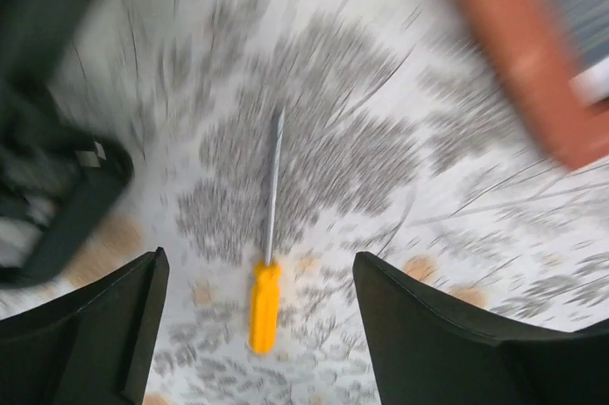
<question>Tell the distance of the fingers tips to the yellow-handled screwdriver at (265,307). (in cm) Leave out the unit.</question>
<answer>9.8</answer>
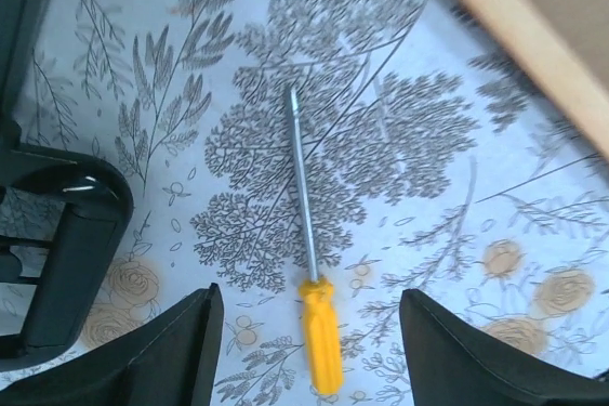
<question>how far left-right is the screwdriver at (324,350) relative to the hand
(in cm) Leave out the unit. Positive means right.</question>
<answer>0.6</answer>
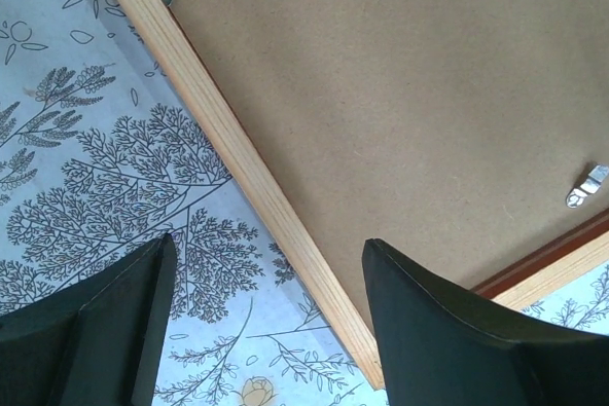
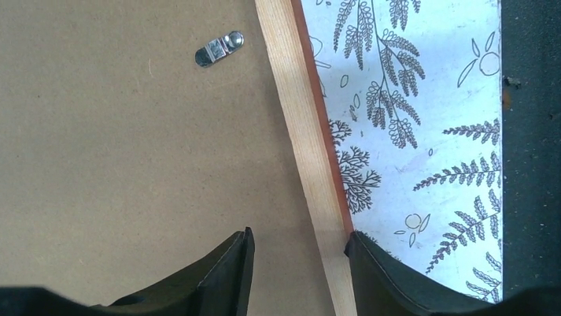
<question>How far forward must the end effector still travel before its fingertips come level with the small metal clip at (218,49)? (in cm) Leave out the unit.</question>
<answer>5.9</answer>
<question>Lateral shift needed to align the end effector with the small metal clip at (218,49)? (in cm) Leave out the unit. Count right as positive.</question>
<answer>-3.6</answer>
